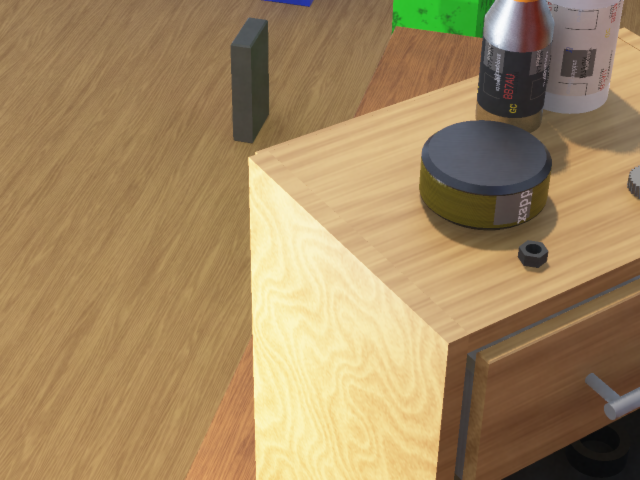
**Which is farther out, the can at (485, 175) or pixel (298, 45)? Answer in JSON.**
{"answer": "pixel (298, 45)"}

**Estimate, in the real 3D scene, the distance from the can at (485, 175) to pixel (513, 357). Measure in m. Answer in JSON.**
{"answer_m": 0.12}

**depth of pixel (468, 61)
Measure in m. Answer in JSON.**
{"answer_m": 2.13}

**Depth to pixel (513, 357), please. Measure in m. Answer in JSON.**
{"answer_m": 0.81}

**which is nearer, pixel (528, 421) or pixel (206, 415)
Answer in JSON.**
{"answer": "pixel (528, 421)"}

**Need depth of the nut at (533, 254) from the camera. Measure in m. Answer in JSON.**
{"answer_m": 0.84}

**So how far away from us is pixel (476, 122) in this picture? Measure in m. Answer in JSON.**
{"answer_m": 0.91}

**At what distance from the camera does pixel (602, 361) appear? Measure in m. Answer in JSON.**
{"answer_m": 0.87}

